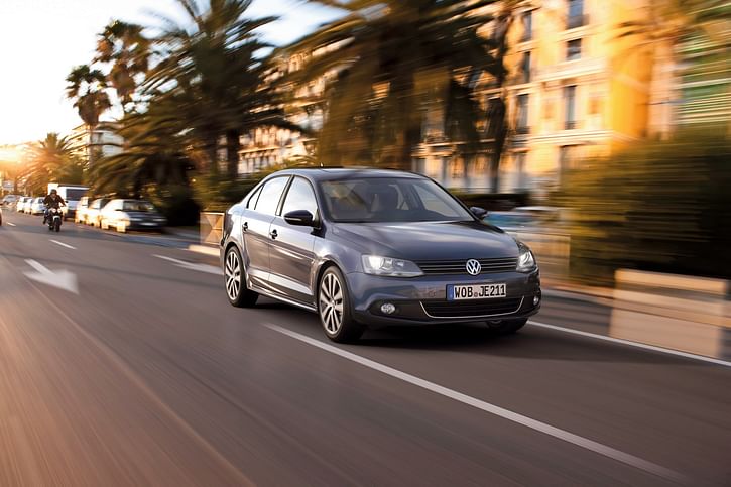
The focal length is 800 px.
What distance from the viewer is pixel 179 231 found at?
32.2m

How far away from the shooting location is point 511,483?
3555 millimetres

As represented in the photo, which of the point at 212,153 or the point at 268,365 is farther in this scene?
the point at 212,153

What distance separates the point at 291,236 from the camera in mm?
7992

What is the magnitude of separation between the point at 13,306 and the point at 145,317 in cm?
184

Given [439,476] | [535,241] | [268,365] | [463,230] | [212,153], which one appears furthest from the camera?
[212,153]

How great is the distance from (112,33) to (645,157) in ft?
171

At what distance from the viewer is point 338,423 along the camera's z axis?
14.8ft

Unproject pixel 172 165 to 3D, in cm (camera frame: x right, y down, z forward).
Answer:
(-902, -364, 3766)

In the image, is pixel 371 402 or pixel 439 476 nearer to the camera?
pixel 439 476

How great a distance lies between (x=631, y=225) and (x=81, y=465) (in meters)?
9.61

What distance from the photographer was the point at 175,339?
23.6 feet

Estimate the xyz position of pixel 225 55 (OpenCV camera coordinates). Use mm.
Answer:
(-5648, -7557, 32406)

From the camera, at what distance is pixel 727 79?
567 inches

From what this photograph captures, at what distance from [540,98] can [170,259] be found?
33514mm

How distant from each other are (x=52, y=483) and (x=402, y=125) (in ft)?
56.4

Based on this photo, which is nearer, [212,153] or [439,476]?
[439,476]

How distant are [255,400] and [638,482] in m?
2.39

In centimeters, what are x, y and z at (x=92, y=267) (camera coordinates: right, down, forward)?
(-485, 43, 1428)

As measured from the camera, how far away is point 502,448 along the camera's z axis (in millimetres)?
4062

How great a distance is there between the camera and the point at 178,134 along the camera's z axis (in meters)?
34.3

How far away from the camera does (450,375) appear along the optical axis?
18.8 ft

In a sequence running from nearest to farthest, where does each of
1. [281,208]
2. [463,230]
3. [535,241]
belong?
[463,230]
[281,208]
[535,241]
